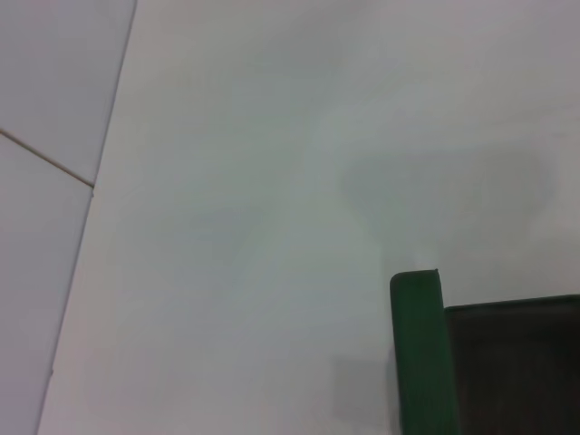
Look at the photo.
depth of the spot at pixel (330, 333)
0.293 metres
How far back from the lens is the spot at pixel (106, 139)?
0.452 metres
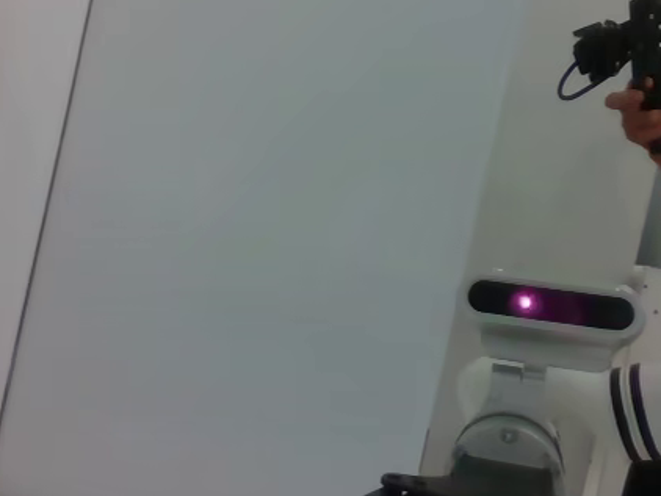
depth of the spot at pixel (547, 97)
1.953 metres
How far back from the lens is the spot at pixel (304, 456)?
0.868 metres
